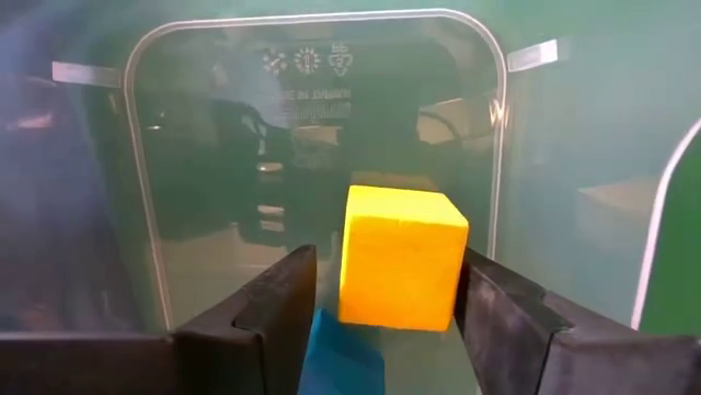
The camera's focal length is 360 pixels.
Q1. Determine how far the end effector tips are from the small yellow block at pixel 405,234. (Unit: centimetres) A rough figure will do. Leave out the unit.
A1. 2

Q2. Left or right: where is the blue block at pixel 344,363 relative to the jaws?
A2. left

